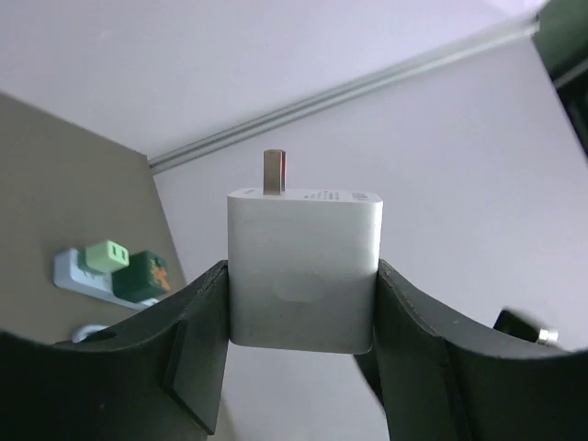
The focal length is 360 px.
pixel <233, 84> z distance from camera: 661 millimetres.
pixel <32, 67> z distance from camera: 450 millimetres.
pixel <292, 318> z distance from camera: 123 millimetres.
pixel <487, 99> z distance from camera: 803 millimetres.
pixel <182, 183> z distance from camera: 870 millimetres.
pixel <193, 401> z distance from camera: 90 millimetres.
